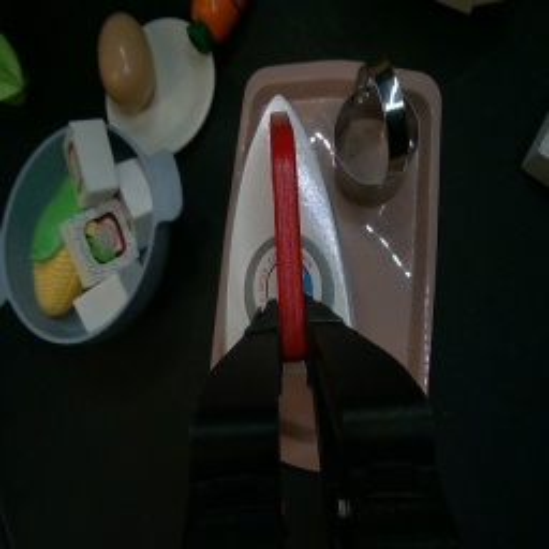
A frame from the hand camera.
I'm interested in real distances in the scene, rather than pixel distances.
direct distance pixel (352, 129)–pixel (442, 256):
105 mm
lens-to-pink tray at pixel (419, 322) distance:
259 mm
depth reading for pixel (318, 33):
307 mm
